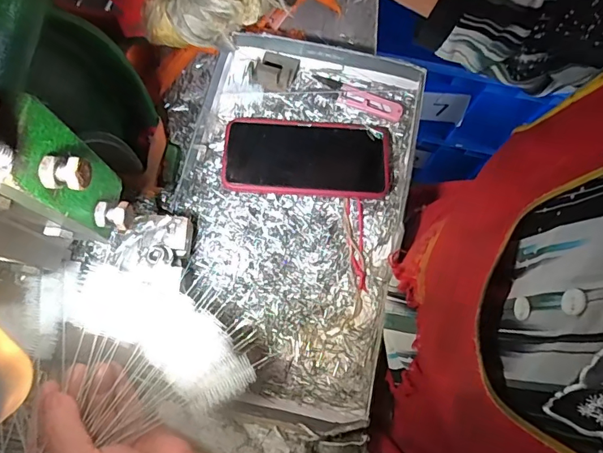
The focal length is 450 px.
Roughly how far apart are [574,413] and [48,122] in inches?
9.80

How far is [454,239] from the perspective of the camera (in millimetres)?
336

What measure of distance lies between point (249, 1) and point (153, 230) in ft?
0.614

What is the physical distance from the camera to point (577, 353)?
0.203 m

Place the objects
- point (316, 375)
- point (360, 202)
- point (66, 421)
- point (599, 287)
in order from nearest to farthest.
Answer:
point (599, 287)
point (66, 421)
point (316, 375)
point (360, 202)

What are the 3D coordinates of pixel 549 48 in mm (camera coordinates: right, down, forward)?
(181, -130, 326)

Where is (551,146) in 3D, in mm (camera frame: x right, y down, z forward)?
(147, -47, 263)

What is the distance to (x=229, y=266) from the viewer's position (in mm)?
411

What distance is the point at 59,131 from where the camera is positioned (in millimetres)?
200

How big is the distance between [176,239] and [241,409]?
0.149 meters

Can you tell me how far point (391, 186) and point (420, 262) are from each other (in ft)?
0.337

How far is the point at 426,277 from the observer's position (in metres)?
0.355

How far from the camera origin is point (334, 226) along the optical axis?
43.9 centimetres

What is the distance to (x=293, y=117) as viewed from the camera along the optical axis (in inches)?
18.31

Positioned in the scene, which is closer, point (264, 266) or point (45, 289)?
point (45, 289)

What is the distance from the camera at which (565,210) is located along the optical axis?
231 millimetres

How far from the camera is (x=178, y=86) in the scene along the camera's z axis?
0.485 metres

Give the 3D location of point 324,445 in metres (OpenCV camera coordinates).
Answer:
(0.020, 0.188, 0.384)

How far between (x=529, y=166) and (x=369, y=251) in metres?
0.186

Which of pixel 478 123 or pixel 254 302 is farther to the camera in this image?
pixel 478 123

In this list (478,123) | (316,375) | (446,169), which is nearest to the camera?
(316,375)

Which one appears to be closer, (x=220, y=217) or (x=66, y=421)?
(x=66, y=421)
